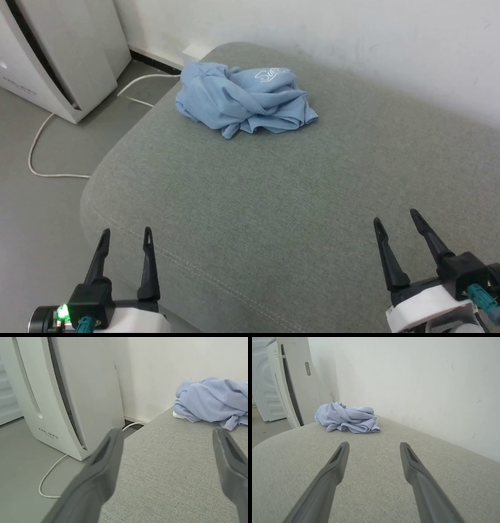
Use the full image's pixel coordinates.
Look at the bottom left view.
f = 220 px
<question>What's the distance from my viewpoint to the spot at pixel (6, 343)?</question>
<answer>Approximately 0.926 m.</answer>
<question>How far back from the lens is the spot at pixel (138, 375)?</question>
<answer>Approximately 1.051 m.</answer>
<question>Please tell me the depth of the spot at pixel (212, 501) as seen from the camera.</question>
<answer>Approximately 0.286 m.</answer>
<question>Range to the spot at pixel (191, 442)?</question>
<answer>Approximately 0.390 m.</answer>
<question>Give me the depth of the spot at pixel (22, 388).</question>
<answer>Approximately 1.036 m.</answer>
